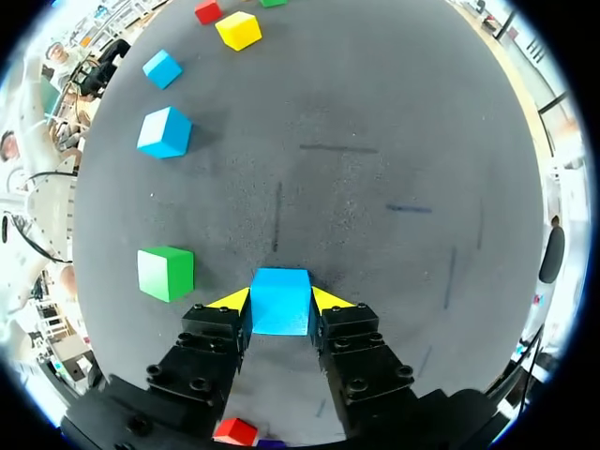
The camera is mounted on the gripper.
Along the camera's viewing axis, the point at (344, 293) is 11.5 cm out.
For the point at (189, 325) versus the point at (281, 281), closer to the camera is the point at (189, 325).
Going straight from the point at (344, 293) to the point at (281, 281) covers 4.5 cm.
Judging by eye, the point at (262, 252) is 12.3 cm from the camera.
In this image, the depth of the point at (200, 320) is roughly 6.3 cm.
